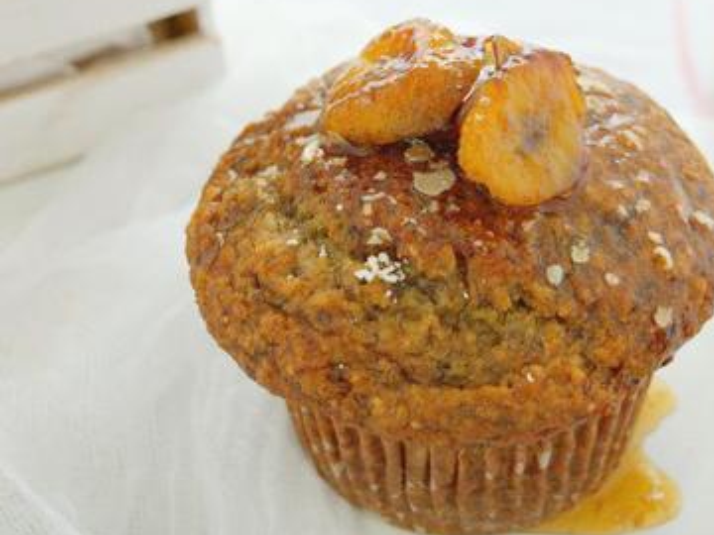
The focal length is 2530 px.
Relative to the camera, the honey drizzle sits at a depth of 43.8 centimeters.
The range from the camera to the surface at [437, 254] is 39.8 centimeters.
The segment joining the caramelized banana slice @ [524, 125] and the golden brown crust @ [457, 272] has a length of 2.6 centimeters.
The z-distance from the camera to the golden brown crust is 39.8 centimeters.
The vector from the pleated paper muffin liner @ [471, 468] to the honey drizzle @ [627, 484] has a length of 3.4 centimeters.
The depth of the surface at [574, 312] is 39.8 centimeters.
